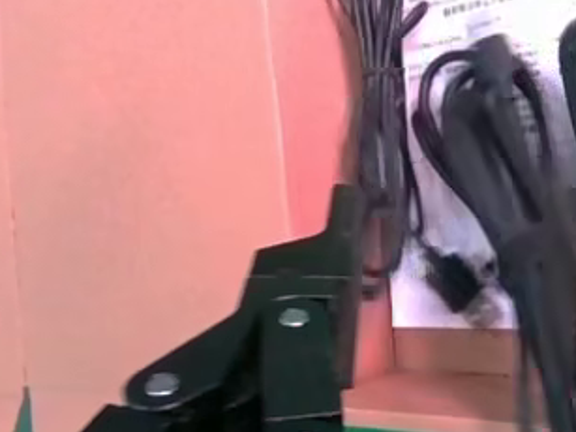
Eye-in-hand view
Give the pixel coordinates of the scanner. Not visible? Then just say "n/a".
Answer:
n/a
What is the depth value of the open box at (119, 96)? Not visible? Then just say "n/a".
Answer:
36.7 centimetres
In the actual world, pixel (394, 66) is how far from pixel (456, 57)?
Answer:
3.2 centimetres
depth of pixel (473, 346)
Answer:
30.0 centimetres
